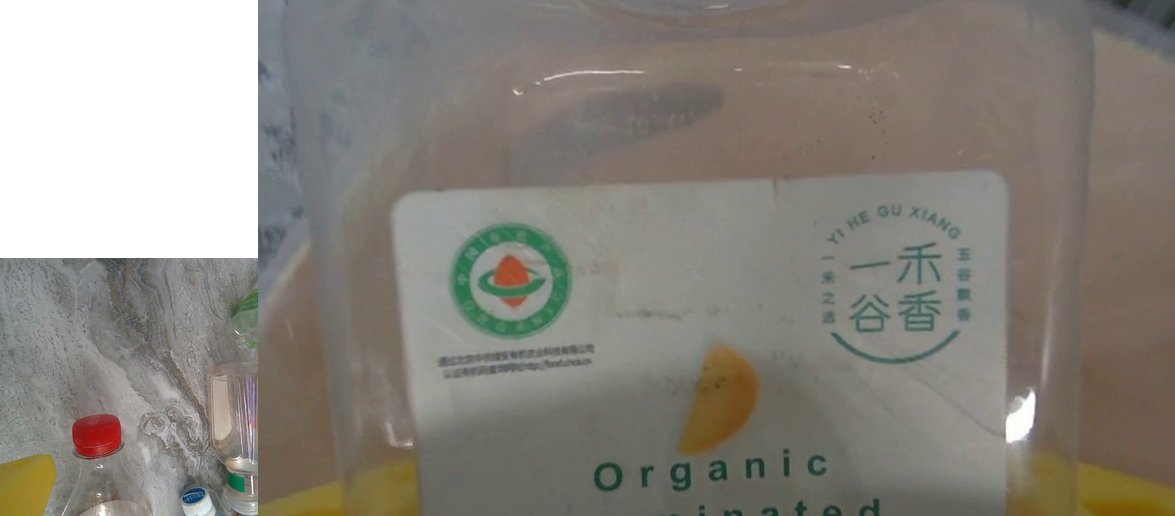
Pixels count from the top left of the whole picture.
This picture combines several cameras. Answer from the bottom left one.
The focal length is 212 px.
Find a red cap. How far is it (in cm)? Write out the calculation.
Position in the image: (96, 435)
Edges: (72, 437), (122, 433)
Apparent size = √((122 − 72)² + (437 − 433)²) = 50 px
True size ≈ 3.0 cm
Distance from the camera = focal length × true size / apparent size = 212 × 3.0 / 50 = 12.7 cm
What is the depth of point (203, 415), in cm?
23.2
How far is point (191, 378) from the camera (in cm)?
21.6
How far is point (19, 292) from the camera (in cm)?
13.2
